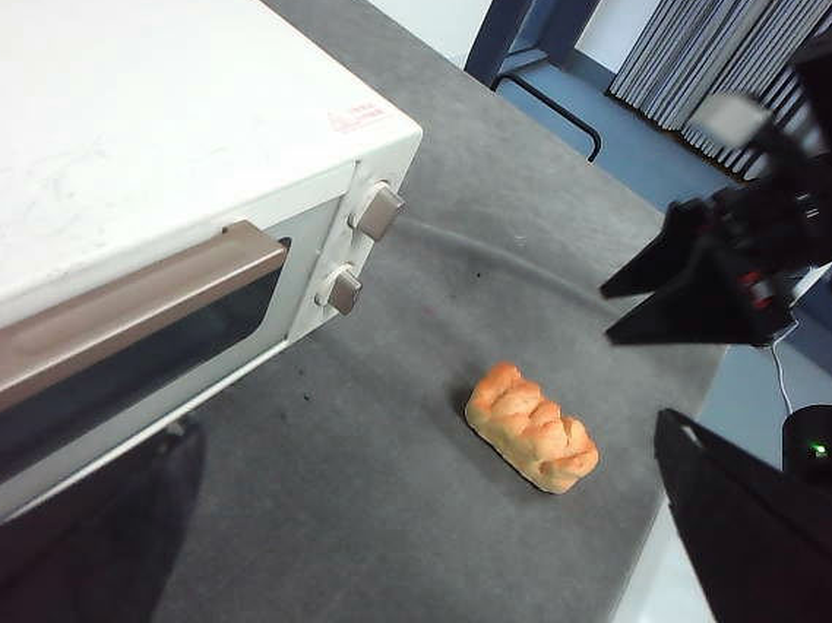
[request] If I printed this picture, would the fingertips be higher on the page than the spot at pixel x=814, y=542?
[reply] yes
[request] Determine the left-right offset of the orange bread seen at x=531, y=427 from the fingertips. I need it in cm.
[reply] right 7.3 centimeters
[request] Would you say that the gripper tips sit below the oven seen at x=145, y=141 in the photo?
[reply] yes
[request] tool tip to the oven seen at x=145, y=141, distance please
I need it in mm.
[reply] about 233 millimeters
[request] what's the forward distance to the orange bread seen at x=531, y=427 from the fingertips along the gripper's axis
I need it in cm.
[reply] about 31.6 centimeters
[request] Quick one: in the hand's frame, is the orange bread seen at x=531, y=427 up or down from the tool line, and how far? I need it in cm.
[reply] down 20.9 centimeters
